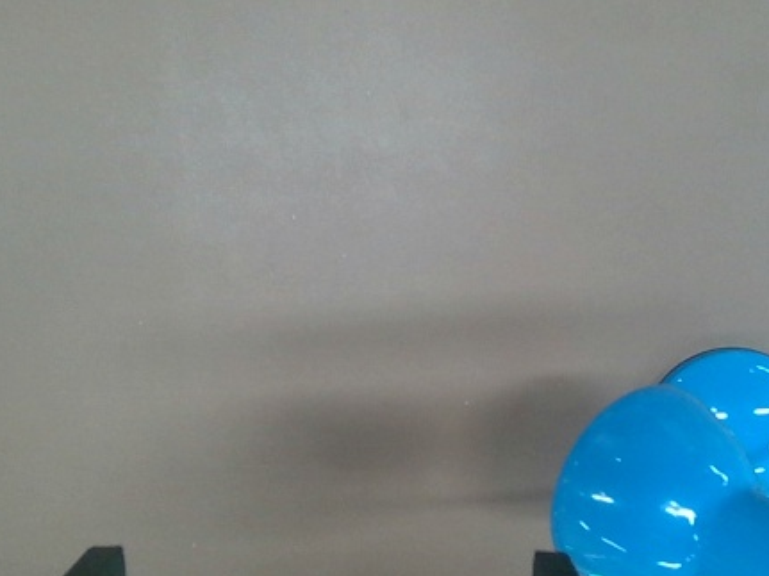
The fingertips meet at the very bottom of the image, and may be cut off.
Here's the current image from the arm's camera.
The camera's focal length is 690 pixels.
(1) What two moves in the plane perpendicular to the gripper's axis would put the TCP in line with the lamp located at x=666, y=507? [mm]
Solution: The gripper should go 146 millimeters to the right and 49 millimeters down.
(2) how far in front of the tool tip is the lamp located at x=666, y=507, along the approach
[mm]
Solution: About 153 millimeters along the axis.
